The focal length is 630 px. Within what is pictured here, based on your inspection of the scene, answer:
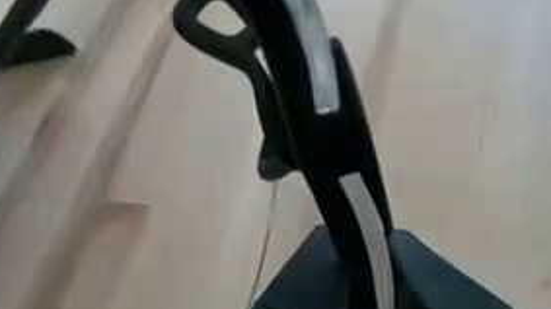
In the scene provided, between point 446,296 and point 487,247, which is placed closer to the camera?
point 446,296

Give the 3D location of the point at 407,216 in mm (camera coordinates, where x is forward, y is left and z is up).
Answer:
(222, -47, -22)

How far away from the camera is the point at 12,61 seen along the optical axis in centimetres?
36.1

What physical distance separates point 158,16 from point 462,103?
18.0cm

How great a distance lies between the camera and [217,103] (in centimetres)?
28.9

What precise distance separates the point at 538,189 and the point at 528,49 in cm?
6.5

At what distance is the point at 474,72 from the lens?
0.248m

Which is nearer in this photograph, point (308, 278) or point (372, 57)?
point (308, 278)

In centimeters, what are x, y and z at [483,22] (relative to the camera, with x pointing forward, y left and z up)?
(26.2, -8.7, 5.6)

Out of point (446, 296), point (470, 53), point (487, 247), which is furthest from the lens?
point (470, 53)

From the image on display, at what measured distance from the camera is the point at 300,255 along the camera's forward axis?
9.3cm

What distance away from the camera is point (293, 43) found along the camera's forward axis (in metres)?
0.076

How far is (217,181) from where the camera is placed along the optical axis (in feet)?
0.859

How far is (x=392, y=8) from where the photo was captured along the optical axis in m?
0.285

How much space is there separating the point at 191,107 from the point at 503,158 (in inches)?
5.55

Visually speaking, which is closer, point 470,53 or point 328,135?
point 328,135

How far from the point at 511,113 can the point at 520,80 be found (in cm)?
1.6

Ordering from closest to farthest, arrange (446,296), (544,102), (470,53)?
(446,296) < (544,102) < (470,53)

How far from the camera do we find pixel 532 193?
210 mm

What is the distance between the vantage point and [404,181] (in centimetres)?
23.0

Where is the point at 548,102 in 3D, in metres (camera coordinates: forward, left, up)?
(0.229, -0.100, 0.019)

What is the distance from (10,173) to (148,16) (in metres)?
0.111
